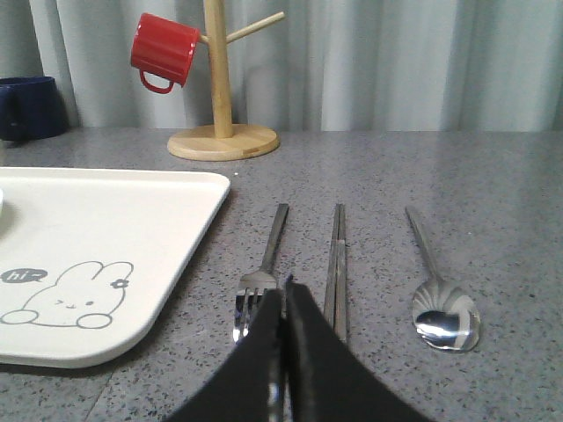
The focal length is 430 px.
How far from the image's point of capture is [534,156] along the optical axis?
1.744 ft

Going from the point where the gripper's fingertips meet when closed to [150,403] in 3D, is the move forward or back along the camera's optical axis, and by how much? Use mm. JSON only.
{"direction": "forward", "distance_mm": 87}

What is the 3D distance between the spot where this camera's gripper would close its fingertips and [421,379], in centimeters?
13.1

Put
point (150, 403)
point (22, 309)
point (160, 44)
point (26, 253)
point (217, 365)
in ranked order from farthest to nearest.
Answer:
point (160, 44) > point (26, 253) > point (22, 309) > point (217, 365) > point (150, 403)

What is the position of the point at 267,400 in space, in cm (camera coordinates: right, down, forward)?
(-0.2, 3.0, 6.6)

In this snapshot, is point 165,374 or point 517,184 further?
point 517,184

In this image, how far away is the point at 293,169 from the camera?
499 mm

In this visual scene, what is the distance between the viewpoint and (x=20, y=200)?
1.373ft

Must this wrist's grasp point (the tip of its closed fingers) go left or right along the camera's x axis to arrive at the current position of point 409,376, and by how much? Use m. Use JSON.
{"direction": "right", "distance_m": 0.062}

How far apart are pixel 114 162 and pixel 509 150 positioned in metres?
0.492

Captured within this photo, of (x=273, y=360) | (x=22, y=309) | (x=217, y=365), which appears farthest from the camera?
(x=22, y=309)

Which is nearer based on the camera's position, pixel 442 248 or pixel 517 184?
pixel 442 248

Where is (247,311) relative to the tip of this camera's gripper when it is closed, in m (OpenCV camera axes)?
(-0.020, 0.030, 0.126)

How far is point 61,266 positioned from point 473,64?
0.578m

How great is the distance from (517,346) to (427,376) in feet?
0.193

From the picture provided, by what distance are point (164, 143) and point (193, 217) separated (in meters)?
0.250

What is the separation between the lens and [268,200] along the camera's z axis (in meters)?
0.419

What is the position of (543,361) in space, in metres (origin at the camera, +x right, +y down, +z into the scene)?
(0.136, 0.083, 0.225)

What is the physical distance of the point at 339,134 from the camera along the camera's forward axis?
0.631m

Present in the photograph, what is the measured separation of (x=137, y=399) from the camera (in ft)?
0.674

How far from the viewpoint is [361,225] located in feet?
1.207

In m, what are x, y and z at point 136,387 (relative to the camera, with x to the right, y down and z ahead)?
(-0.069, 0.091, 0.213)

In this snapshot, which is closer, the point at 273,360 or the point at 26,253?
the point at 273,360

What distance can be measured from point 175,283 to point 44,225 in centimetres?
16.6

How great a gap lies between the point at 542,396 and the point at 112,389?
20.4cm

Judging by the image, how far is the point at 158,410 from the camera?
0.200 m

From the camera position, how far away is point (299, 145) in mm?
587
